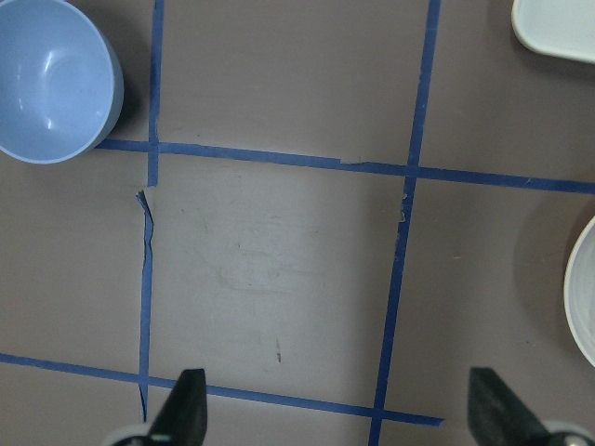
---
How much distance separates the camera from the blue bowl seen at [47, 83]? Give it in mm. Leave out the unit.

399

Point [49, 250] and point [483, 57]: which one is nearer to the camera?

point [483, 57]

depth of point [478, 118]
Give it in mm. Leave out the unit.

373

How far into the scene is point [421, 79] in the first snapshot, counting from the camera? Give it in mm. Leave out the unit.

373

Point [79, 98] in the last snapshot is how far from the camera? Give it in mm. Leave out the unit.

401

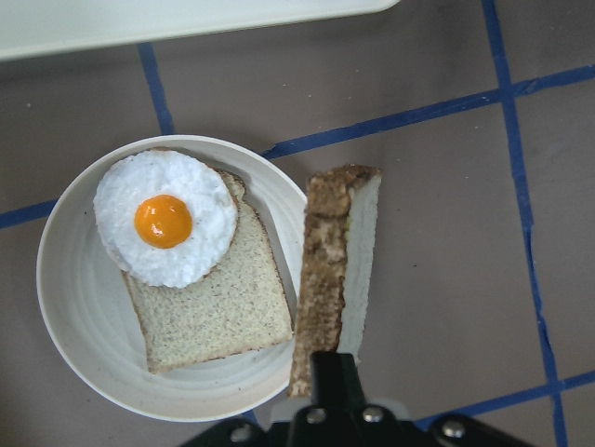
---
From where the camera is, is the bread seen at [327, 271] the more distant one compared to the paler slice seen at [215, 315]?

no

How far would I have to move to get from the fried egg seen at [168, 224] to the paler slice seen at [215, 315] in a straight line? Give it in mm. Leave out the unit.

74

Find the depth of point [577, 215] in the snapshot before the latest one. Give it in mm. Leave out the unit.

378

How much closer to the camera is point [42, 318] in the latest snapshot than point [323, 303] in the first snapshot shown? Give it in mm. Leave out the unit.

98

